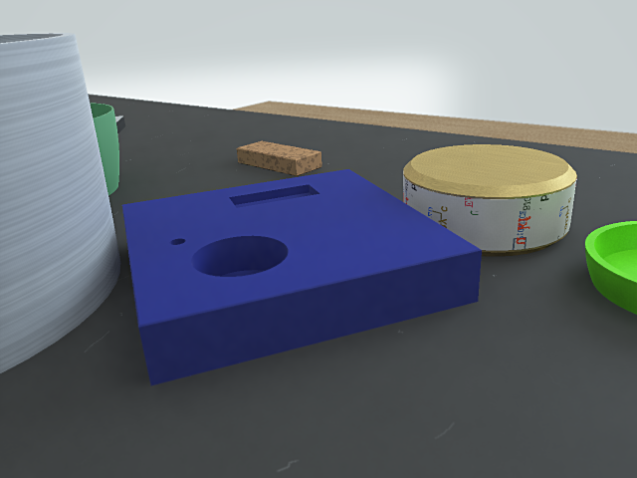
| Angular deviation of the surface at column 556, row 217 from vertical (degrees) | 0 |
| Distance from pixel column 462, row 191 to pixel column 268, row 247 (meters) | 0.092 |
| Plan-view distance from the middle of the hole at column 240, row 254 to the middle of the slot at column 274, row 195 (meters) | 0.073 |
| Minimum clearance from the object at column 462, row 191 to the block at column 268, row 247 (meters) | 0.007 |
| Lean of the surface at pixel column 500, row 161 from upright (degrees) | 90 |
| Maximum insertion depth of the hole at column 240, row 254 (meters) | 0.017 |
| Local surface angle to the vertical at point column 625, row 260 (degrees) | 90 |
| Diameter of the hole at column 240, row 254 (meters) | 0.039 |
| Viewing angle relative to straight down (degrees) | 67 |
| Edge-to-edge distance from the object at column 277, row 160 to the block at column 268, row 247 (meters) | 0.075 |
